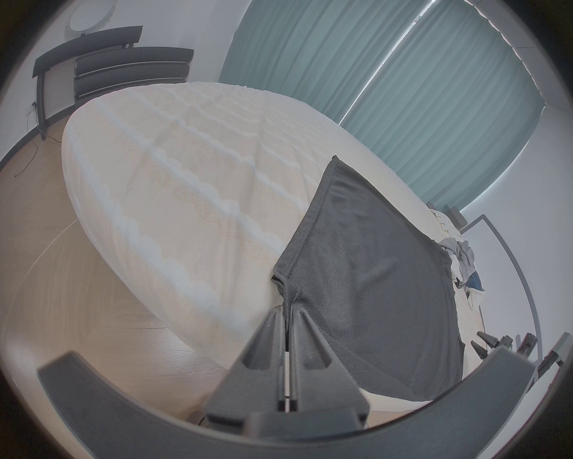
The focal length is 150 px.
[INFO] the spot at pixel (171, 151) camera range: 0.145 m
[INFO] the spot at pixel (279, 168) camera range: 0.226 m
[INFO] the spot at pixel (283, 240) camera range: 0.154 m
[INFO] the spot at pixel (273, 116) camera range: 0.384 m
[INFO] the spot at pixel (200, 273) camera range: 0.103 m
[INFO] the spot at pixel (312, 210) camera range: 0.200 m
